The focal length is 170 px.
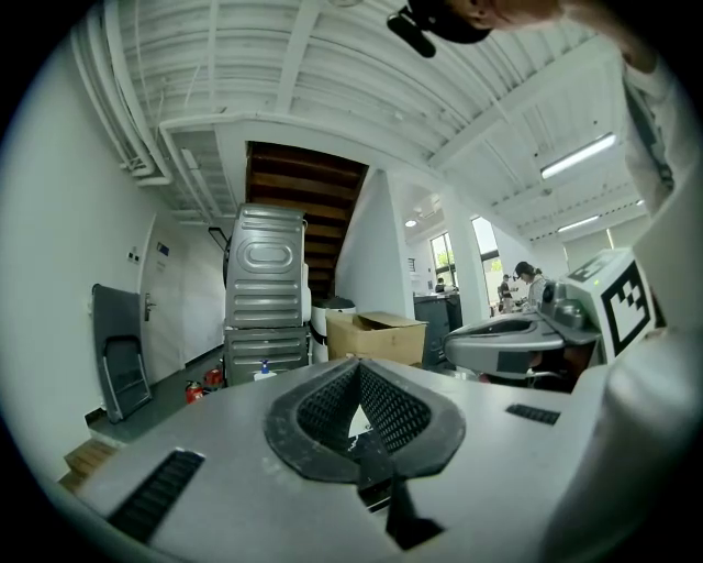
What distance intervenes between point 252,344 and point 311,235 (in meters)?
1.565

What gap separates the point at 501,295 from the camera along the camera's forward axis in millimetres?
4092

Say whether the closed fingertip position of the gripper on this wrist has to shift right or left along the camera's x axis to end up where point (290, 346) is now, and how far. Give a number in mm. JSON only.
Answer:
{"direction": "left", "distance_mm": 407}

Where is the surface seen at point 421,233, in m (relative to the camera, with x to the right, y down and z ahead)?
(2.293, -1.622, 5.468)

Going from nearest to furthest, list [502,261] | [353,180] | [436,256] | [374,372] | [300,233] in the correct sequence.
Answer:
[374,372]
[300,233]
[353,180]
[502,261]
[436,256]

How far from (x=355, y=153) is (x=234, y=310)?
62.27 inches

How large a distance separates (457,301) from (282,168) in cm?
242.5

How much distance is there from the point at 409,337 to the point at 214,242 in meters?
3.527

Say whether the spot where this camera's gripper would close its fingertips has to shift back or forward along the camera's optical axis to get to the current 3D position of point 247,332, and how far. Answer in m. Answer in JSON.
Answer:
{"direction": "forward", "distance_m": 0.732}

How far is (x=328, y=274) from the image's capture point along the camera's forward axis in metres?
2.712

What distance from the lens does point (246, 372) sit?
0.794 m

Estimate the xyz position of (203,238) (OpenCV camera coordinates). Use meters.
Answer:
(-2.562, -0.708, 2.178)

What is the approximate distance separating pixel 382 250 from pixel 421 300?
603 mm

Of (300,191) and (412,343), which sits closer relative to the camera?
(412,343)

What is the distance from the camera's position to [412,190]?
2363 mm

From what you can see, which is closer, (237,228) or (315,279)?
(237,228)

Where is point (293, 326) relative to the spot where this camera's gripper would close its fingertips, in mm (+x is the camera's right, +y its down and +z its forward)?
(-390, 232, 861)

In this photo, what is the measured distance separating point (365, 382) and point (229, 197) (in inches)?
112.78

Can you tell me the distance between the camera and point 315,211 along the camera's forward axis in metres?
1.843

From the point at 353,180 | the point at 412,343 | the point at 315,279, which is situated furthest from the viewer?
the point at 315,279

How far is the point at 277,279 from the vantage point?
3.188ft

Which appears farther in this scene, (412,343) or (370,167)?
(370,167)

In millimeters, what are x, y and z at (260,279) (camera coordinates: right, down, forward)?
(-575, -1, 927)

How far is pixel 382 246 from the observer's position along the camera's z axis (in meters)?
1.569

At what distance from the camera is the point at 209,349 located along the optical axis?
8.217 feet

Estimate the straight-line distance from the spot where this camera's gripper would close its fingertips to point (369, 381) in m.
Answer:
0.020

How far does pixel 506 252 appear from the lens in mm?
4539
